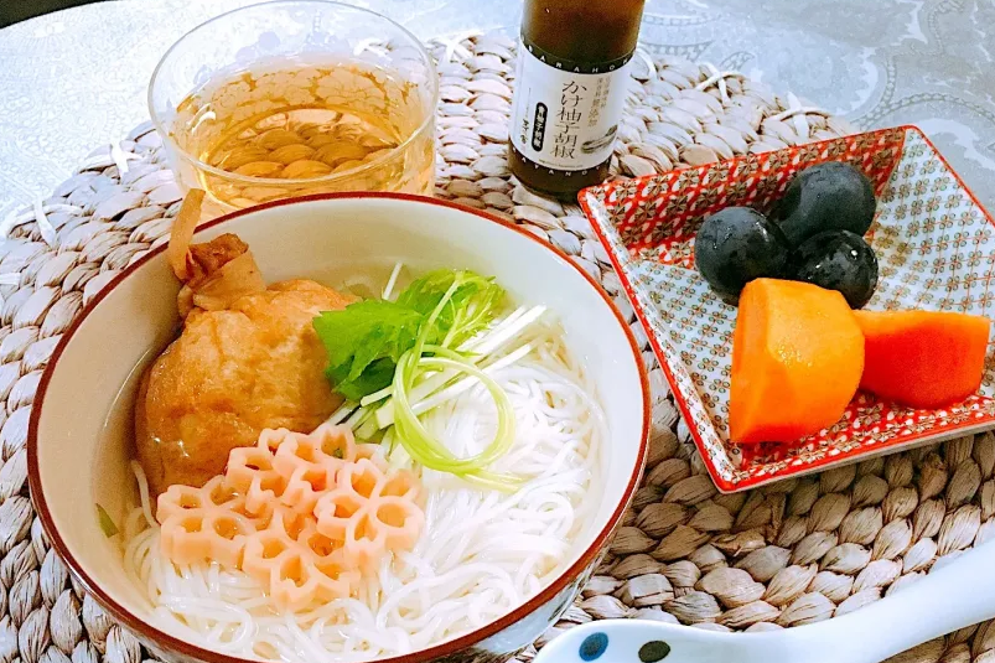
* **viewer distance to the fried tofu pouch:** 340mm.
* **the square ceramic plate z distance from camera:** 463mm.
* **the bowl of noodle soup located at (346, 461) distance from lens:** 341mm.
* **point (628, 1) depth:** 421mm.
